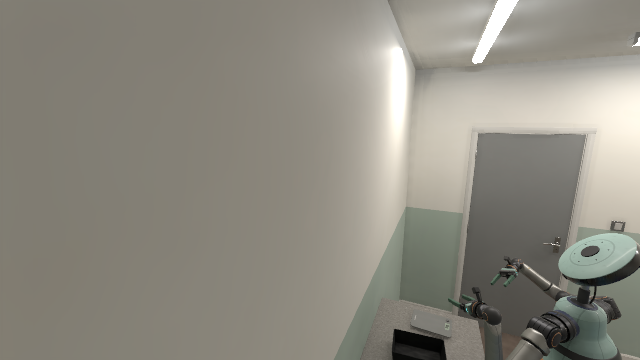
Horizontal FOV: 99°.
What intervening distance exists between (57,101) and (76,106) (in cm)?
1.3

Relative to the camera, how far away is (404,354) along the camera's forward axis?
1317mm

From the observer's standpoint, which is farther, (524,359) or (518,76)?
(518,76)

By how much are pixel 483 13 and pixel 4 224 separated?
72.84 inches

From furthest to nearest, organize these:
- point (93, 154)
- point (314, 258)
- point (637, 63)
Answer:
point (637, 63) → point (314, 258) → point (93, 154)

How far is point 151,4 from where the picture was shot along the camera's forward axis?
280mm

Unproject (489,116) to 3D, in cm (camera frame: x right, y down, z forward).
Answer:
(156.5, -58.6, 254.1)

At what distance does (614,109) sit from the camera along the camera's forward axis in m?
2.199

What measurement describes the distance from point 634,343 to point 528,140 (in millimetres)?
1966

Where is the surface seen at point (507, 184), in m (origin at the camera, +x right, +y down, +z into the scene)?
(1.751, 0.042, 2.570)

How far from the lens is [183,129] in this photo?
32.7cm

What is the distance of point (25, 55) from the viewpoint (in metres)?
0.199

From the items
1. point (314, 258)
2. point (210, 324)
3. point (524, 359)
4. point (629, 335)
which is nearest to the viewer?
point (210, 324)

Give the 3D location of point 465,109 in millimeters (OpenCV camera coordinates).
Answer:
(1379, -668, 2609)

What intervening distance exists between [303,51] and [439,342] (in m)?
1.535

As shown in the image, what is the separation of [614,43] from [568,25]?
65.0 cm

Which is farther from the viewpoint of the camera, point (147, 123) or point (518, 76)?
point (518, 76)

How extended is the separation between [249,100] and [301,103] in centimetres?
17.9

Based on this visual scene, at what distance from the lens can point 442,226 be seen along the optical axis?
2.855 m

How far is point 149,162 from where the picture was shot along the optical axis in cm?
29.2

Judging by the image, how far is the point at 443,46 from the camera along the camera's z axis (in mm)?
1971

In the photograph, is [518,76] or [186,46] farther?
[518,76]

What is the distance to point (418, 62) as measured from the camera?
2.433 metres
